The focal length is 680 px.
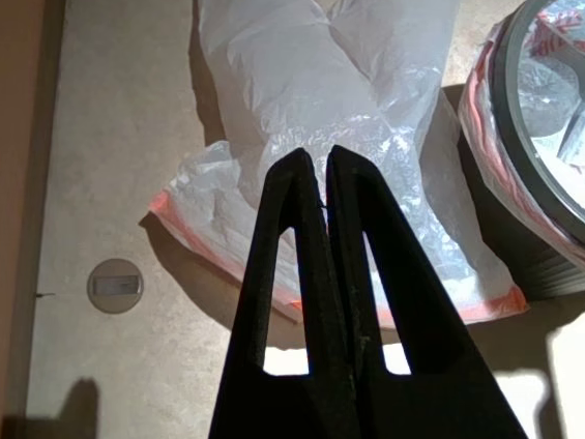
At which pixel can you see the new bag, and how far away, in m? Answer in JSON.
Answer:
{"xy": [321, 78], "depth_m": 0.617}

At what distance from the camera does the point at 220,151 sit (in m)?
0.64

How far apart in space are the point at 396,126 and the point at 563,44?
0.17 m

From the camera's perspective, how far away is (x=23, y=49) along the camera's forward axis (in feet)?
2.30

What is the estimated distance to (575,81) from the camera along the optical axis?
651 mm

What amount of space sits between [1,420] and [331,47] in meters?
0.47

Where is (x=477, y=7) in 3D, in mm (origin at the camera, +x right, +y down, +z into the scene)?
(258, -295, 953)

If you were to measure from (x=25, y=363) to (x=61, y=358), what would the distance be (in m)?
0.04

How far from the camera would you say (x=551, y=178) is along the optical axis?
19.43 inches

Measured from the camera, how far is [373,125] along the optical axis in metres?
0.59

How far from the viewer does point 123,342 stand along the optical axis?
740 mm

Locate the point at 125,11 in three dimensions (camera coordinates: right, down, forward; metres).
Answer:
(-0.218, -0.273, 0.881)

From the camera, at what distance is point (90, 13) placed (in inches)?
34.32

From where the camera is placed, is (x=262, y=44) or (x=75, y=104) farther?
(x=75, y=104)

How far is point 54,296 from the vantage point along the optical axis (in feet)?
2.46

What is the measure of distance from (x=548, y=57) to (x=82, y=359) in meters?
0.56
